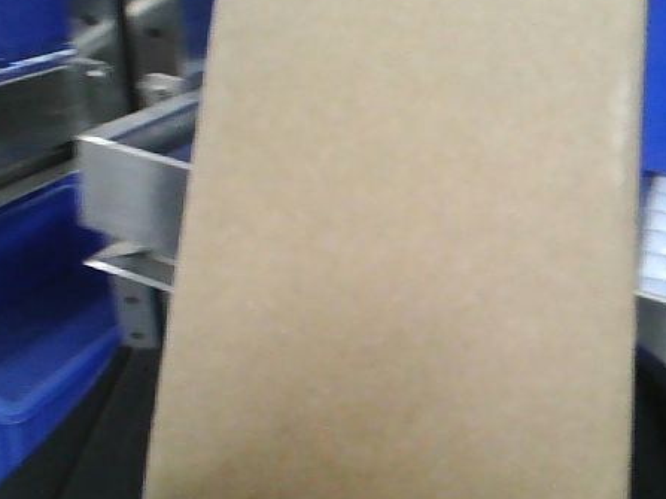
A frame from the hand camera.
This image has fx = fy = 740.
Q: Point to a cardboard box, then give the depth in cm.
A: (x=410, y=201), 8cm
